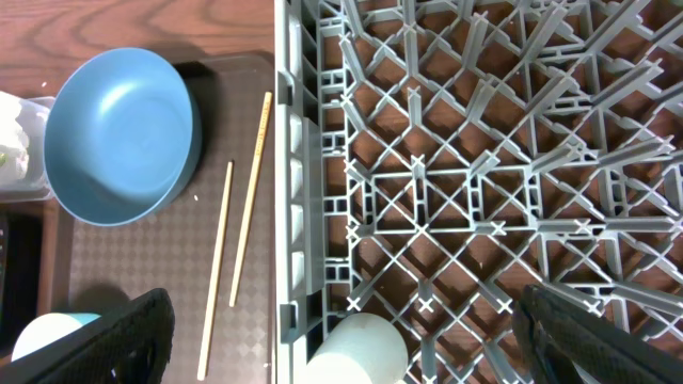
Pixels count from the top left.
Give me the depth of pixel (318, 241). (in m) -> 0.338 m
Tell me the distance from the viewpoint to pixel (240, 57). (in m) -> 0.405 m
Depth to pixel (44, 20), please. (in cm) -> 49.2 cm
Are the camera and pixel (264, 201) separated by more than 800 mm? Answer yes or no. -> no
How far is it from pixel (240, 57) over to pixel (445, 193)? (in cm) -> 27.9 cm
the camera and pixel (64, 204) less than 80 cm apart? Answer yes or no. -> yes
